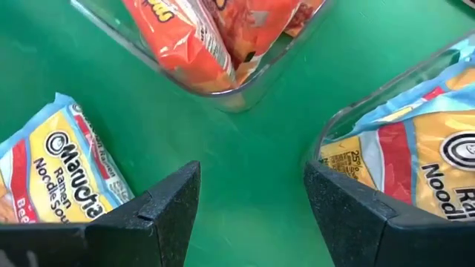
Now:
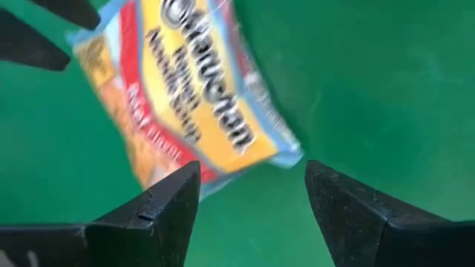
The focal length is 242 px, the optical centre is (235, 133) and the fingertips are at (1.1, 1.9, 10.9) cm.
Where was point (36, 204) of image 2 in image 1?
out of view
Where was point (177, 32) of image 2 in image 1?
[56, 159]
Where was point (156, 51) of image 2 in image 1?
[40, 173]
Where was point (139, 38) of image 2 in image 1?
[27, 165]
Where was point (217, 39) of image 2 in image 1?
[84, 160]
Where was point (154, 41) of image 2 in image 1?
[39, 166]
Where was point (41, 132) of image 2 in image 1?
out of view
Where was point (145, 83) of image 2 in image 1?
[31, 196]
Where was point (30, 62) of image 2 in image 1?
out of view
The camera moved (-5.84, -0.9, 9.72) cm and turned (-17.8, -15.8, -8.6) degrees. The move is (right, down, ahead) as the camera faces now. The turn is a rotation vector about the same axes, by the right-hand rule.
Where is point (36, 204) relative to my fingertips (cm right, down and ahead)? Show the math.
Same point in image 1: out of view, so can't triangulate
Depth by eye ~ 25.1 cm
Right of the camera ~ -21.0 cm
Down from the camera ~ 7.5 cm
From the fingertips = (right, down, depth) - fingertips = (-21.0, 7.5, 25.1) - (1.1, 1.9, 10.9) = (-22.1, 5.6, 14.2) cm
Between the fingers? no
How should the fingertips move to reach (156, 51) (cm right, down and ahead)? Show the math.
Same point in image 1: (40, 173)
Lens distortion: small, but there's too little parallax to triangulate reliably
Depth by eye ~ 14.0 cm
Right of the camera = (x - centre x) * depth / focal length = (156 - 235) * 14.0 / 242 = -4.6 cm
Down from the camera = (y - centre y) * depth / focal length = (51 - 133) * 14.0 / 242 = -4.7 cm
From the fingertips = (right, down, depth) - fingertips = (-4.6, -4.7, 14.0) - (1.1, 1.9, 10.9) = (-5.7, -6.6, 3.1) cm
Between the fingers? no
